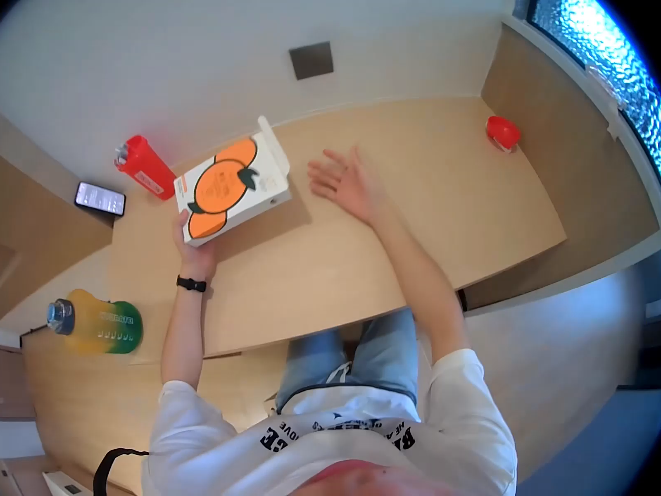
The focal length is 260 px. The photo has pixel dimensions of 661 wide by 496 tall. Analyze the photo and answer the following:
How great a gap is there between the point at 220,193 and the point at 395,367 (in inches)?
20.53

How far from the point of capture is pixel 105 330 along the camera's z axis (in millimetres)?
317

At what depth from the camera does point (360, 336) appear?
0.689m

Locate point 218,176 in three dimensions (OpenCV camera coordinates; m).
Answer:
(-0.195, -0.129, 0.405)

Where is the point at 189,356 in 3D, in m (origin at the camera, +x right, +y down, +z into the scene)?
(-0.255, 0.197, 0.381)

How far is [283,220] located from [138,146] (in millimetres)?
361

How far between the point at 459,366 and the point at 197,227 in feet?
1.469

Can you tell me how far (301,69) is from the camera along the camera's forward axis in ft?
1.447

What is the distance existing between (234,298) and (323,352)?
0.954 ft

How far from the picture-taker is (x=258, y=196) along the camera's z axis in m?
0.385

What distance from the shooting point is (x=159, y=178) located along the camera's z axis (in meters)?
0.482

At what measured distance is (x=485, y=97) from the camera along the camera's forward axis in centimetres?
58.3

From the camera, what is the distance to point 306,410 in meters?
0.487

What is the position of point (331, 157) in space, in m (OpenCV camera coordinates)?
(0.005, -0.181, 0.487)

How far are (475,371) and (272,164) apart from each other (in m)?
0.437

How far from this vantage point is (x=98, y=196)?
0.468 m

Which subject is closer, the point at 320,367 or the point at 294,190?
the point at 294,190

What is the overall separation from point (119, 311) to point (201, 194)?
12.23 inches

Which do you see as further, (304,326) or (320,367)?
(320,367)

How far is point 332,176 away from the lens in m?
0.490

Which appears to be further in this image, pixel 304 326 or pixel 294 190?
pixel 294 190
